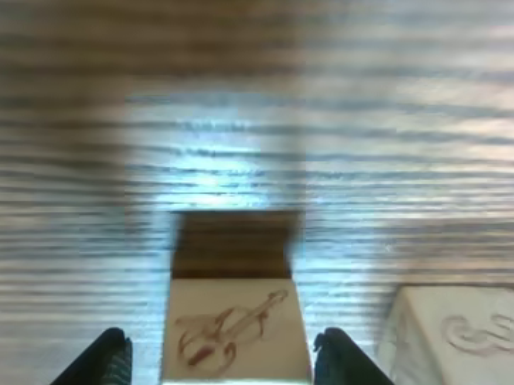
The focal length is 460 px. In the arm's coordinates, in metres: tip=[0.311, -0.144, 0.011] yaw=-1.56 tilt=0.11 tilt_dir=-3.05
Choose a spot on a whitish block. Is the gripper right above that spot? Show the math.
Whitish block: pixel (234, 331)
Where the gripper would land: (211, 353)
Error right in the picture ≈ 0.004 m
Error up in the picture ≈ 0.004 m
Picture right, in the arm's axes = (cos(yaw), sin(yaw)) = (cos(-1.56), sin(-1.56)) = (0.011, -1.000)
Picture up, in the arm's axes = (-sin(yaw), cos(yaw)) = (1.000, 0.011)
Move = error right × picture right + error up × picture up = 0.004 × (0.011, -1.000) + 0.004 × (1.000, 0.011) = (0.004, -0.004) m
Goal = tip + move = (0.311, -0.144) + (0.004, -0.004) = (0.315, -0.148) m
Distance to move = √(0.004² + (-0.004)²) = 0.006 m
Lined up (within 0.02 m)? 0.006 < 0.02, so yes
